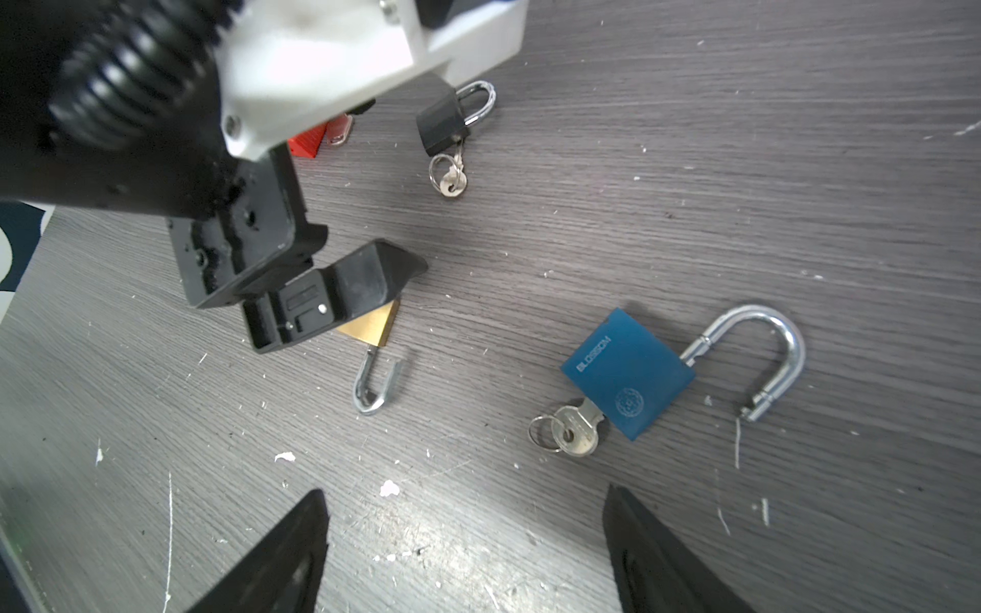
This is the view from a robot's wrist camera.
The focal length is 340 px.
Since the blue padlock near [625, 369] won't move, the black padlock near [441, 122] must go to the right in the image to meet it.
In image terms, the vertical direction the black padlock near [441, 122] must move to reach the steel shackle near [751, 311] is down.
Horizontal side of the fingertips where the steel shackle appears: right
